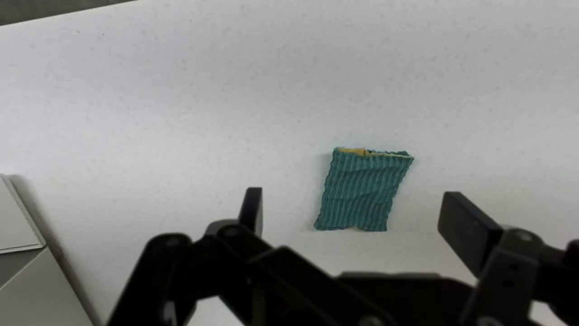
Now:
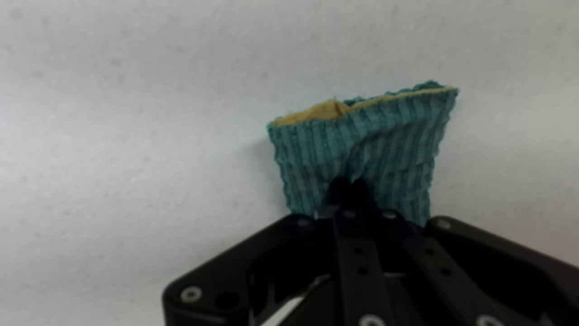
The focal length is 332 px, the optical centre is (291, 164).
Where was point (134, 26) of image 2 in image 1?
[196, 43]
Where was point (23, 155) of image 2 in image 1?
[131, 95]
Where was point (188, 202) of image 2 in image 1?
[207, 132]
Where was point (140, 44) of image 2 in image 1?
[197, 52]
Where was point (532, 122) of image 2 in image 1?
[381, 119]
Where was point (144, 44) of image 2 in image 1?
[199, 52]
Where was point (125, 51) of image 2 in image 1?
[190, 54]
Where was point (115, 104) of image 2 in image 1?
[180, 78]
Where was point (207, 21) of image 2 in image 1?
[230, 47]
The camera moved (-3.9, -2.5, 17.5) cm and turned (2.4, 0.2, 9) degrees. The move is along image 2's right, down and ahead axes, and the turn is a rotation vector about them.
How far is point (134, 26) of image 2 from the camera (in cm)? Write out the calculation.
Match in image 1: (196, 43)
Lens distortion: small
Without the rotation = (196, 43) rotated by (-2.4, -0.2, -9) degrees = (180, 74)
Disparity in y = 74 − 26 = 48 px
Pixels from centre = 74 − 164 = -90 px
Depth = (focal length × move down − pixels from centre × move ahead) / disparity = (332 × (-2.5) − (-90) × 17.5) / 48 = (-830 − (-1575)) / 48 = 745 / 48 = 15.5 cm
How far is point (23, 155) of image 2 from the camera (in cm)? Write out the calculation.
Match in image 1: (131, 95)
Lens distortion: small
Without the rotation = (131, 95) rotated by (-2.4, -0.2, -9) degrees = (123, 135)
Disparity in x = 123 − 23 = 100 px
Pixels from centre = 123 − 291 = -168 px
Depth = (focal length × move right − pixels from centre × move ahead) / disparity = (332 × (-3.9) − (-168) × 17.5) / 100 = (-1294.8 − (-2940)) / 100 = 1645.2 / 100 = 16.5 cm
